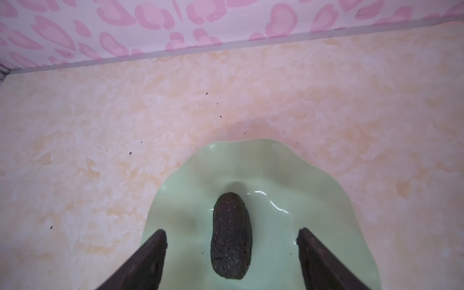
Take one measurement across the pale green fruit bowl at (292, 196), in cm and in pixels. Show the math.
Real size: about 21.2 cm
Edges: (148, 214), (354, 214)
Size in pixels = 354 - 148 = 206 px
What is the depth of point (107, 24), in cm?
33.7
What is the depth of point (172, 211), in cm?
19.4
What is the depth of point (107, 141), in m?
0.31
